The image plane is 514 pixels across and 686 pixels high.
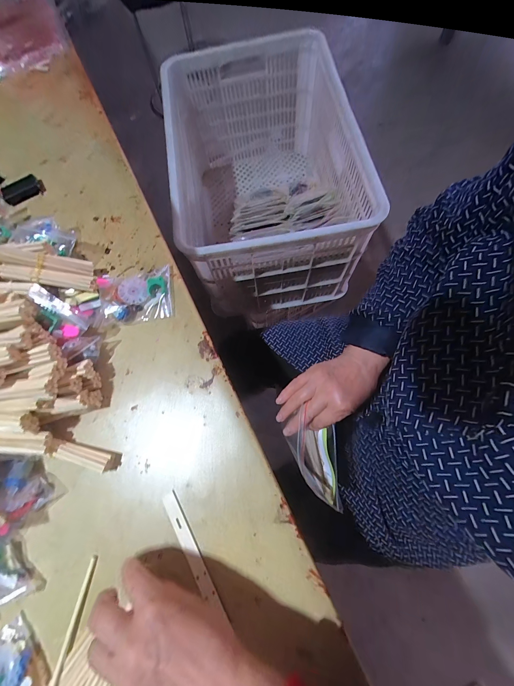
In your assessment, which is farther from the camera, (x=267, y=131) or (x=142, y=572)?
(x=267, y=131)

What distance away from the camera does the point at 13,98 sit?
54.6cm

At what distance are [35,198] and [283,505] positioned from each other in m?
0.606

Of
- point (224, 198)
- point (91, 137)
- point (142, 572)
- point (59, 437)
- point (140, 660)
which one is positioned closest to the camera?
point (140, 660)

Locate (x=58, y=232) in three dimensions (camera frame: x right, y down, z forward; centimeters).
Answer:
(-28.0, -15.5, 38.7)

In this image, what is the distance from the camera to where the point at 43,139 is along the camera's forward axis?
1.698 feet

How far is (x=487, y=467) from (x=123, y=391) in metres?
0.381

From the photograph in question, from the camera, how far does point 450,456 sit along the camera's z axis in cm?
23.7

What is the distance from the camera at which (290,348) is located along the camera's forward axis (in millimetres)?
543

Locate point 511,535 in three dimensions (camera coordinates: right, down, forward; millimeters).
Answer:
(172, 130, 186)

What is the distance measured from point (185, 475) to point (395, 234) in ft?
5.161

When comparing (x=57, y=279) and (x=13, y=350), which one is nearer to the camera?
(x=13, y=350)

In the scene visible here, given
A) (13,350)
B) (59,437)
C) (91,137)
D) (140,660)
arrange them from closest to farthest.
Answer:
(140,660) < (13,350) < (59,437) < (91,137)

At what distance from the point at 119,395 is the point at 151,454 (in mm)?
87

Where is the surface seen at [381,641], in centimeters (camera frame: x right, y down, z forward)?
(37.0, 88.5, 81.7)

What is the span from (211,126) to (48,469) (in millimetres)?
1002

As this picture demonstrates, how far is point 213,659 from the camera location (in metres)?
0.210

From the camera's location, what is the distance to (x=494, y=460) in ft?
0.665

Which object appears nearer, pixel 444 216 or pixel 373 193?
pixel 444 216

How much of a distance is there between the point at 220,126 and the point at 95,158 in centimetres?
58.4

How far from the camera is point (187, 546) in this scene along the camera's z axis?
0.991 feet

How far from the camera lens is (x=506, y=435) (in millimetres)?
195

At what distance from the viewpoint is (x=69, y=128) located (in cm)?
50.7
